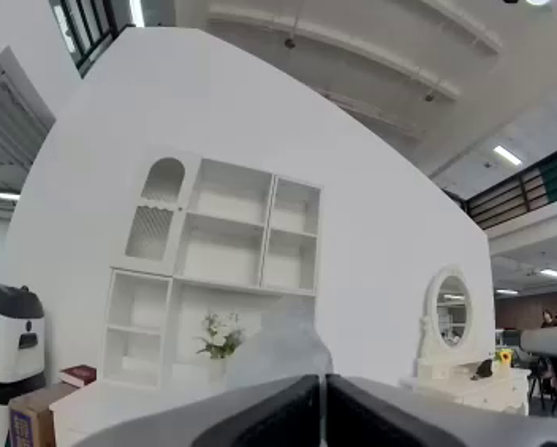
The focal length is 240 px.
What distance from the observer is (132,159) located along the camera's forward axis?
1.492m

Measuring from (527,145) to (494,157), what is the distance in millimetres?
897

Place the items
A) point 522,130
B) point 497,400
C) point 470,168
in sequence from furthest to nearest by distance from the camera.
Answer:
point 470,168 > point 522,130 > point 497,400

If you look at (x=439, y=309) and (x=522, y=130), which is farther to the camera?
(x=522, y=130)

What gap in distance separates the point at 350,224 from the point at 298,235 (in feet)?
1.658

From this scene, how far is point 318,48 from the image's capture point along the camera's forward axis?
430.5 centimetres

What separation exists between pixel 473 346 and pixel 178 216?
2319 mm

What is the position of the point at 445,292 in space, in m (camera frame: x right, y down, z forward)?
(1.358, 0.536, 1.601)

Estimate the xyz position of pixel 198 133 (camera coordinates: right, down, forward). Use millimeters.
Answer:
(-557, -623, 1641)

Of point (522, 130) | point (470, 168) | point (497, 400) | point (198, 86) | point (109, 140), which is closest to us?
point (497, 400)

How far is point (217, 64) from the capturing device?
1.972 m

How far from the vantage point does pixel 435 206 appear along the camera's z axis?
1878 mm

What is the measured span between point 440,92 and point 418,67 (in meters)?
0.786

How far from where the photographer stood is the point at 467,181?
5372 millimetres

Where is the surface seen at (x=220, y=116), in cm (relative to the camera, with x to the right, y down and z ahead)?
(-43.2, -78.6, 173.4)

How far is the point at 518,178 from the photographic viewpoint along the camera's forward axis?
3.120 meters

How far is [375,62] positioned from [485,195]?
3532 millimetres

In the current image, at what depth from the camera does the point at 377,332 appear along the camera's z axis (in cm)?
136.0

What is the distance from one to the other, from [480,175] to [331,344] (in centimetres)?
666.8

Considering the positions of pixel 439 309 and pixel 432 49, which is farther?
pixel 432 49

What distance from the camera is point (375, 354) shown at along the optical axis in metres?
1.306

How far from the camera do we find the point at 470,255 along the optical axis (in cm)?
178.2

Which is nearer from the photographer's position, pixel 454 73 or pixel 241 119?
pixel 241 119
